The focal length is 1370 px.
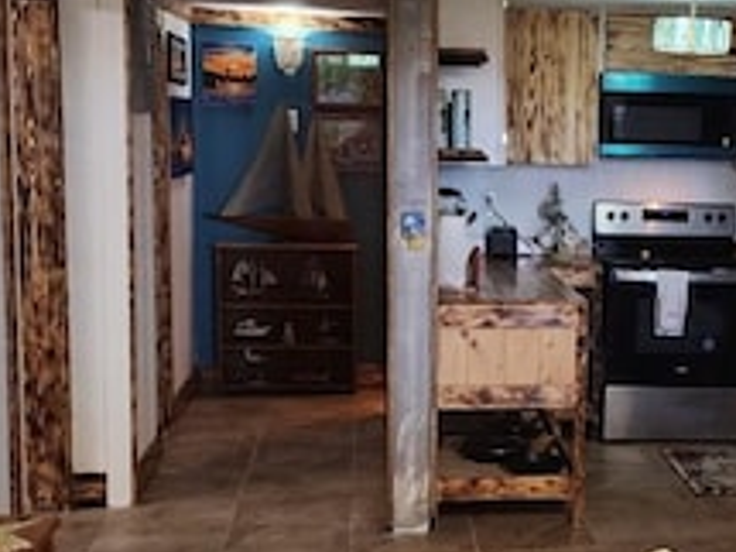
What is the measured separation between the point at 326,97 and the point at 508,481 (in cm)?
345

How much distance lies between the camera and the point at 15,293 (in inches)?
197

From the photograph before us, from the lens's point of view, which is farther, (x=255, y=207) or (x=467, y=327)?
(x=255, y=207)

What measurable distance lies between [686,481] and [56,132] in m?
2.97

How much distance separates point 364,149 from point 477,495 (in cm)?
331

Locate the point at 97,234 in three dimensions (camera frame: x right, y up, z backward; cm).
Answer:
(-102, 15, -552)

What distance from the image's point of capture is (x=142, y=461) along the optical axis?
19.4ft

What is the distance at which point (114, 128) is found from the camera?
215 inches

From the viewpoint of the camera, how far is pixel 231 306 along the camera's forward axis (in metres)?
7.87

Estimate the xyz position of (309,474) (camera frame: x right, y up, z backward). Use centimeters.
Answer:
(-25, -87, -608)

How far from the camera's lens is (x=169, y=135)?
6.92m

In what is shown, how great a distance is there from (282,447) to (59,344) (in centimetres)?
156

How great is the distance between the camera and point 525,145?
7.00 metres

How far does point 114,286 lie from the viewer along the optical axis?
554 cm

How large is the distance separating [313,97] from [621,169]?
191cm

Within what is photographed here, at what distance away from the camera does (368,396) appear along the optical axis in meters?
7.90

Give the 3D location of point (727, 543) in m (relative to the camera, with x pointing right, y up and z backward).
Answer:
(1.34, -1.00, -4.96)

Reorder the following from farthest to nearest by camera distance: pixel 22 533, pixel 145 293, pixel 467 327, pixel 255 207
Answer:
pixel 255 207 > pixel 145 293 > pixel 467 327 > pixel 22 533

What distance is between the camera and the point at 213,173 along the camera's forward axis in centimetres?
832

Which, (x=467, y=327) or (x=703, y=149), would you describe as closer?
(x=467, y=327)

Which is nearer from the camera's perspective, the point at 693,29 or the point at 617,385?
the point at 693,29

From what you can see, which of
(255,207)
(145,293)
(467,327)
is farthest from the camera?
(255,207)

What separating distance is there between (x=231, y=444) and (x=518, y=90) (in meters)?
2.27
